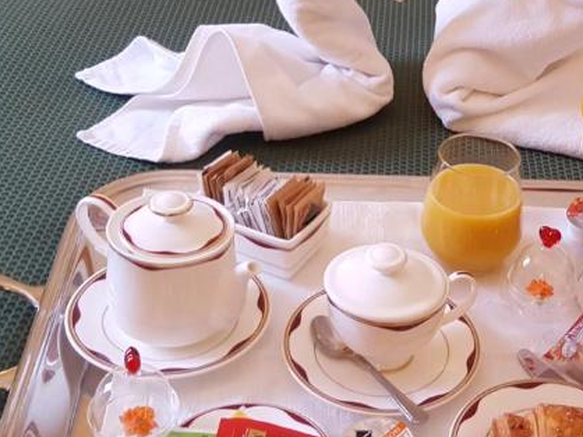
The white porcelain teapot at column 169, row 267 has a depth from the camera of 85.0 cm.
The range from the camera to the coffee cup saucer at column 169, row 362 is 89.3 cm.
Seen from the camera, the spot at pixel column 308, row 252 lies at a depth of 101.3 cm.
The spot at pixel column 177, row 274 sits 85.5 cm from the camera.
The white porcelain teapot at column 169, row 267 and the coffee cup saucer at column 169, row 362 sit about 8.3 cm from each other.
